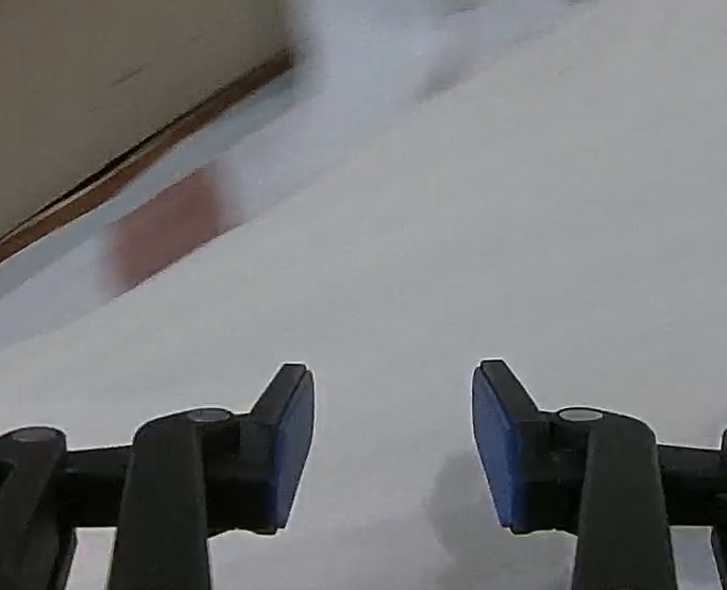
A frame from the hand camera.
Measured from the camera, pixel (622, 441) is 9.2 cm away.
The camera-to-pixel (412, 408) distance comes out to 24.7 cm.
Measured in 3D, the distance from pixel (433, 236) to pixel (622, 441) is 19.2 cm.
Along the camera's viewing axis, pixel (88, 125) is 41.3 cm out.
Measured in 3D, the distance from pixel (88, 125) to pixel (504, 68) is 23.9 cm.
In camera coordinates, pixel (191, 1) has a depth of 38.1 cm.
